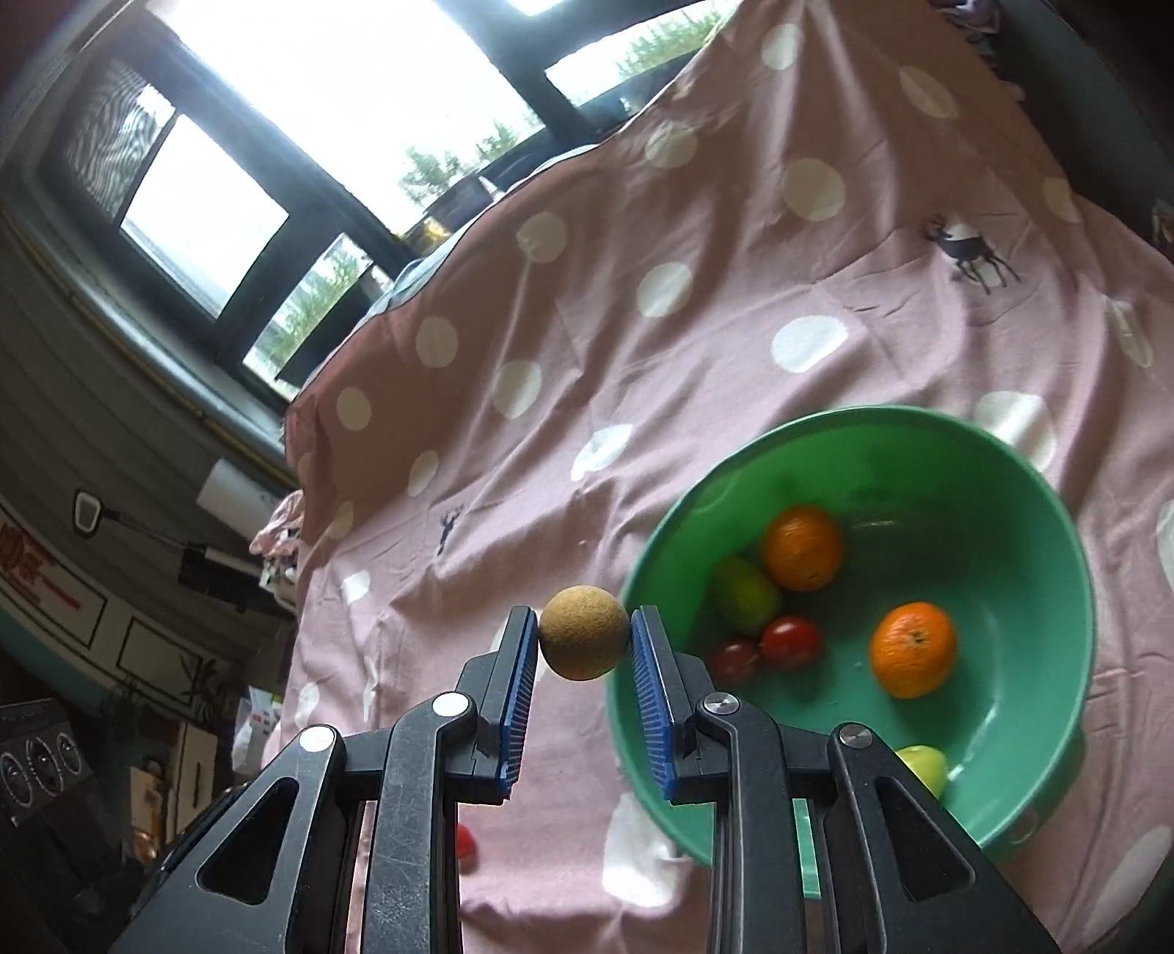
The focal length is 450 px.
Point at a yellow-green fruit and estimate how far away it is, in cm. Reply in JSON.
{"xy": [922, 765], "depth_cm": 12.1}
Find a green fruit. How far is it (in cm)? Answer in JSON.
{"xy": [746, 593], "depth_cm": 21.9}
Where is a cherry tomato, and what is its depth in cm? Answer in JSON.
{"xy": [466, 850], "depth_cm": 23.9}
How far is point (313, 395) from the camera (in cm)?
64.3
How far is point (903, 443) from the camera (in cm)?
17.6
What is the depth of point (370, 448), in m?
0.648
